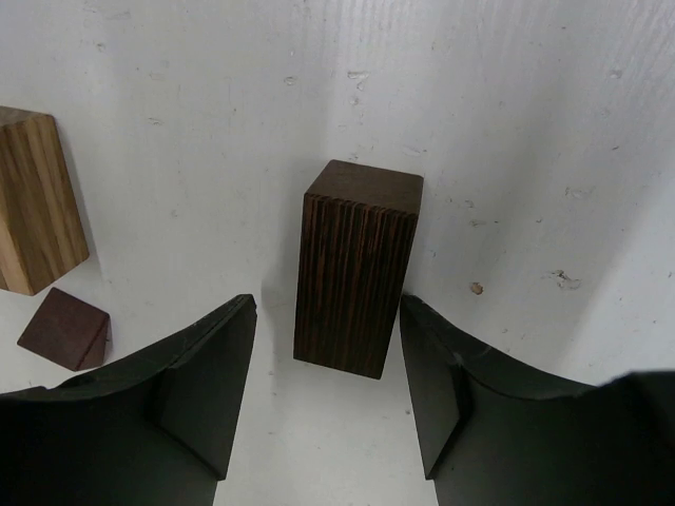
To centre the light striped block at (37, 206) in a zoomed-in view, which direction should the view window pan, left or right? left
If the light striped block at (37, 206) should be pushed toward the dark block at (357, 269), do the fingers go on its right or left side in the camera image? left
